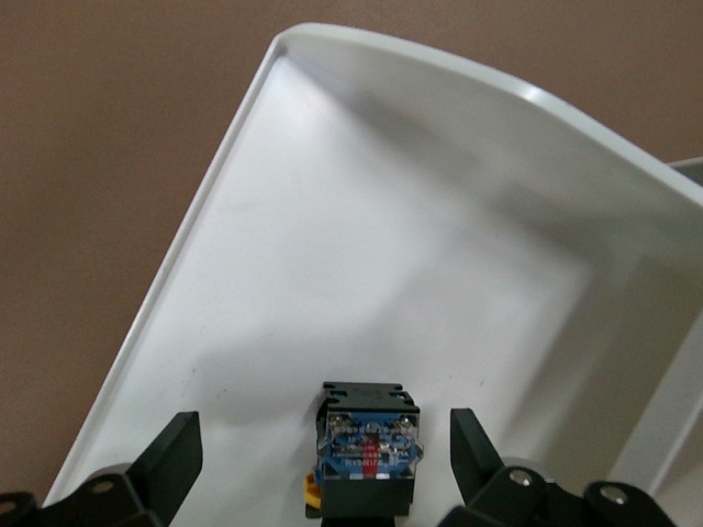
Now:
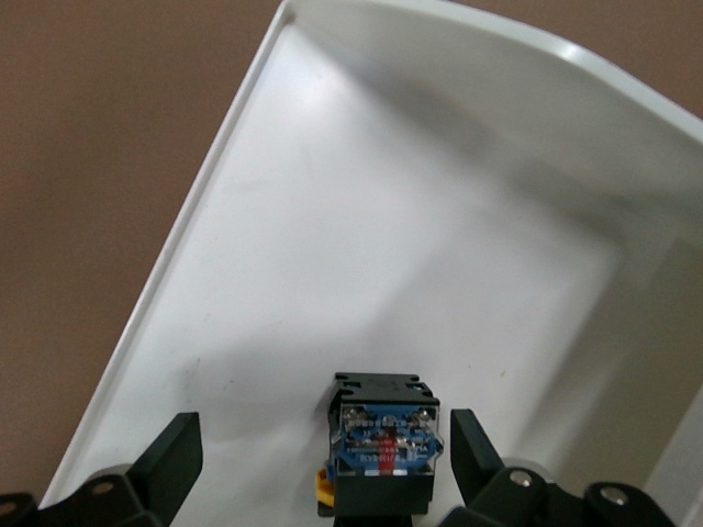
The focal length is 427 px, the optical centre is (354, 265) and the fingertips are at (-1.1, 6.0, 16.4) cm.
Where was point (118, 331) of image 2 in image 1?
[117, 340]
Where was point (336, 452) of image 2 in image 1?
[323, 457]
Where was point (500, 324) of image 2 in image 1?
[479, 336]
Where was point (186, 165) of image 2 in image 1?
[183, 181]
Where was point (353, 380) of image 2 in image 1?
[339, 389]
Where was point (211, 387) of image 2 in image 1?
[207, 393]
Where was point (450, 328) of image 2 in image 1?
[432, 340]
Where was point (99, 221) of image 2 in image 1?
[98, 235]
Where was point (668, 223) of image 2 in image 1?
[635, 243]
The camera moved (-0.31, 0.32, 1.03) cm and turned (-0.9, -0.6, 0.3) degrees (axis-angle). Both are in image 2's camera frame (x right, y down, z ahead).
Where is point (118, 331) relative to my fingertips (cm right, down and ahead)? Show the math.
In image 1: (117, 340)
Lens distortion: small
Corrected for the turn = (117, 340) rotated by (0.9, 0.6, -0.3) degrees = (124, 334)
Parallax in x = 124 − 118 = 6 px, too small to triangulate
Depth ≈ 22.2 cm
Right of the camera = (x − centre x) × depth ÷ focal length = (118 − 354) × 22.2 ÷ 427 = -12.3 cm
Down from the camera = (y − centre y) × depth ÷ focal length = (331 − 265) × 22.2 ÷ 427 = 3.4 cm
Offset = (right, down, depth) − fingertips = (-12.3, 3.4, 22.2) − (-1.1, 6.0, 16.4) = (-11.2, -2.6, 5.8) cm
If I closed now, would that point be between the fingertips? no
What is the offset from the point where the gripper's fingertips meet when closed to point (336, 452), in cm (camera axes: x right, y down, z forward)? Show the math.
In image 1: (323, 457)
Lens distortion: small
Corrected for the turn = (323, 457) rotated by (0.9, 0.6, -0.3) degrees = (329, 449)
Parallax in x = 329 − 336 = -7 px, too small to triangulate
Depth ≈ 13.7 cm
Right of the camera = (x − centre x) × depth ÷ focal length = (336 − 354) × 13.7 ÷ 427 = -0.6 cm
Down from the camera = (y − centre y) × depth ÷ focal length = (452 − 265) × 13.7 ÷ 427 = 6.0 cm
Offset = (right, down, depth) − fingertips = (-0.6, 6.0, 13.7) − (-1.1, 6.0, 16.4) = (0.5, 0.0, -2.7) cm
If I closed now, would that point be between the fingertips? maybe
